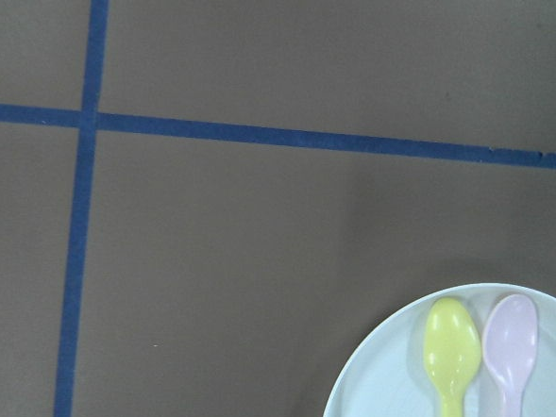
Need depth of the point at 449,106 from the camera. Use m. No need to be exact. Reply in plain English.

The camera sees the point at 449,106 at a depth of 0.26 metres.

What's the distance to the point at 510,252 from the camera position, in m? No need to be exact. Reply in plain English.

The point at 510,252 appears at a camera distance of 0.27 metres.

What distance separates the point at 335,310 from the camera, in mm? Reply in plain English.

The estimated depth of the point at 335,310 from the camera is 260 millimetres.

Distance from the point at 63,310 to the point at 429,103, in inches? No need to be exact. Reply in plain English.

The point at 429,103 and the point at 63,310 are 10 inches apart.

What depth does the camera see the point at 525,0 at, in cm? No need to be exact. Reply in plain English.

Measured from the camera, the point at 525,0 is 27 centimetres away.

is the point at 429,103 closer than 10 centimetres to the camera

no

